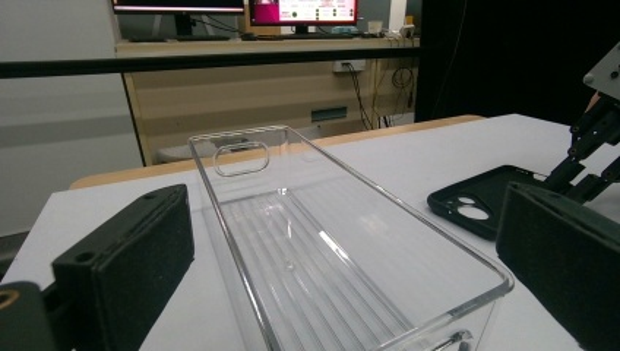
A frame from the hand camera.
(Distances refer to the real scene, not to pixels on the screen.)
Measure the straight-line distance from the point at column 519, row 258 to the point at column 437, row 51.
The direct distance between the point at column 519, row 258 and the point at column 437, row 51 works out to 152.8 centimetres.
What's the as-the-crow-flies distance from the point at column 361, row 263 to the point at column 32, row 277?
Straight-line distance, the point at column 361, row 263 to the point at column 32, row 277: 24.8 centimetres.
Camera-to-point at column 440, row 138 range?
Seen from the camera, the point at column 440, row 138 lies at a depth of 52.2 centimetres.
Give me the direct distance from the point at column 177, row 300 to the point at column 440, row 138.
The segment joining the point at column 177, row 300 and the point at column 440, row 138 has a length of 45.8 centimetres.
Distance of the point at column 361, row 263 from the lens?
The range from the camera to the point at column 361, row 263 is 24.3 centimetres.
